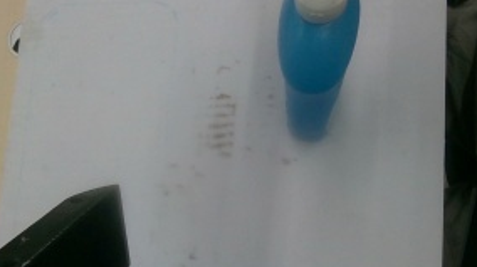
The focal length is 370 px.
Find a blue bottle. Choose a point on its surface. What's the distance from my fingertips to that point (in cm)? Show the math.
Where the fingertips would meet: at (286, 212), depth ≈ 11.4 cm
Blue bottle: at (321, 7), depth ≈ 21.2 cm
Forward = object depth - fingertip depth = 21.2 - 11.4 = 9.8 cm
Right of the fingertips ≈ 2.9 cm
Down from the fingertips ≈ -11.3 cm
Total distance = √(forward² + right² + down²) = √(9.8² + 2.9² + (-11.3)²) = 15.2 cm
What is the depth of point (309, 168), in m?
0.392
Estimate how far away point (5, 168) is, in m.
0.439
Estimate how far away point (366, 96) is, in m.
0.393
